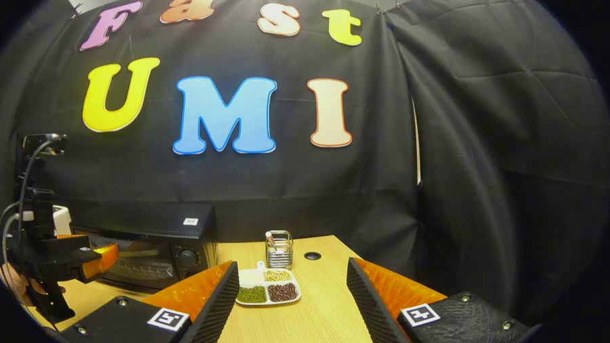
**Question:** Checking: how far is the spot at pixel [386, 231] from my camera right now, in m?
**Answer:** 0.817 meters

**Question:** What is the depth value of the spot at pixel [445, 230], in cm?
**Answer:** 69.7 centimeters

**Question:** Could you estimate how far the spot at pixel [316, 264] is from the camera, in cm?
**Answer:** 56.9 centimeters

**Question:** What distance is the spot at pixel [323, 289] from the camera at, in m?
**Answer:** 0.450 meters

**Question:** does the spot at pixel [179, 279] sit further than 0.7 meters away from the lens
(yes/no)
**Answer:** No

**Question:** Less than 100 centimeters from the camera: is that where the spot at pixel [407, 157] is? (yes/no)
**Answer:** Yes

